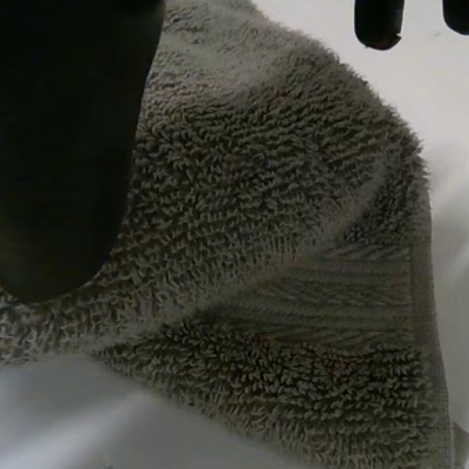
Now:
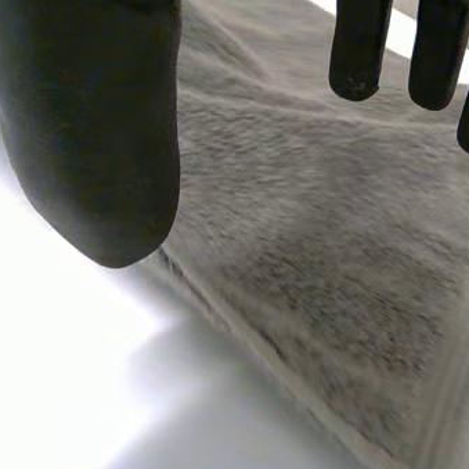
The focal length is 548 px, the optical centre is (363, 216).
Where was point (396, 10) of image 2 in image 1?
out of view
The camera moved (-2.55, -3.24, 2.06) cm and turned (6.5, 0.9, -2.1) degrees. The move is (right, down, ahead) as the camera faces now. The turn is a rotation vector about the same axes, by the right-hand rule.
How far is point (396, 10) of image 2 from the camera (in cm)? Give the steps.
Same point in image 1: out of view, so can't triangulate
Depth by eye ≈ 69.5 cm
